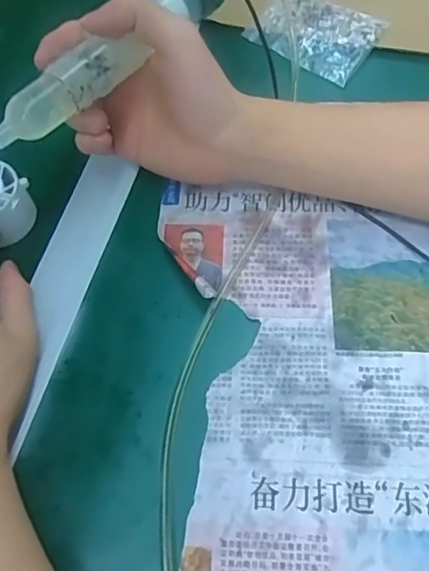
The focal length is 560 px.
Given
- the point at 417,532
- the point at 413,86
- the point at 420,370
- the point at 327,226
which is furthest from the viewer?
the point at 413,86

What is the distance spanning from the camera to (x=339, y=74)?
1.431 feet

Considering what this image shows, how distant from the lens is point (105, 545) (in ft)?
0.959

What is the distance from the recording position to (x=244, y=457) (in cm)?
30.6

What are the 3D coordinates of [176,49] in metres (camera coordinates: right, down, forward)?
(-0.022, -0.134, 0.319)

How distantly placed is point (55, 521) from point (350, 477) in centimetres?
15.9

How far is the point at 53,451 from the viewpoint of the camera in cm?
31.2

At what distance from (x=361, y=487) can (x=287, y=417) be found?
0.053 m

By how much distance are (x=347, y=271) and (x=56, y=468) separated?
0.210 m

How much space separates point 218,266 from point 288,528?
16.1 cm

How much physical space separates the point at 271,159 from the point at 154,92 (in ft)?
0.276

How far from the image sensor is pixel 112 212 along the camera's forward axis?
38.4 cm

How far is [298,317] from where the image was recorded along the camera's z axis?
0.346m

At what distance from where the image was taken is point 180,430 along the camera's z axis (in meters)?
0.317

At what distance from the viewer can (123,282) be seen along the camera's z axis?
360 millimetres

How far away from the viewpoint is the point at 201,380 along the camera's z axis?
0.331m

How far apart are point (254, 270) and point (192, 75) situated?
0.408ft

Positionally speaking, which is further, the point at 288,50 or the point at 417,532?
the point at 288,50

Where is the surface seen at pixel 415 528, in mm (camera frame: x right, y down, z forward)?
(103, 125, 288)

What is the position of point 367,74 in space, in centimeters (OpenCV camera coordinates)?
(11.9, -16.3, 43.5)

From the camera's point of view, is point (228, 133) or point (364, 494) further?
point (228, 133)

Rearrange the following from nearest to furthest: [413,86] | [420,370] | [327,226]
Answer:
1. [420,370]
2. [327,226]
3. [413,86]

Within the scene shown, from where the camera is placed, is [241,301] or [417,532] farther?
[241,301]
